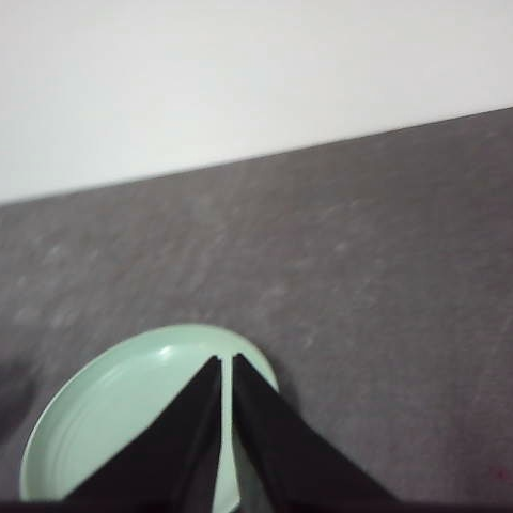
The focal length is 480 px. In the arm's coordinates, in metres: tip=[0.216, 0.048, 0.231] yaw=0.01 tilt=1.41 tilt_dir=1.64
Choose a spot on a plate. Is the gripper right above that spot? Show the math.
Plate: pixel (125, 422)
Going straight down, the gripper lands: below the picture
Gap right in the picture ≈ -0.152 m
Gap up in the picture ≈ 0.182 m
Picture right, in the arm's axes = (cos(yaw), sin(yaw)) = (cos(0.01), sin(0.01)) = (1.000, 0.010)
Picture up, in the arm's axes = (-sin(yaw), cos(yaw)) = (-0.010, 1.000)
Move = gap right · picture right + gap up · picture up = -0.152 · (1.000, 0.010) + 0.182 · (-0.010, 1.000) = (-0.154, 0.180) m
New position = tip + move = (0.216, 0.048) + (-0.154, 0.180) = (0.062, 0.228) m
Length of the move = √((-0.154)² + 0.180²) = 0.237 m
Lined up (within 0.02 m)? 0.237 ≥ 0.02, so no
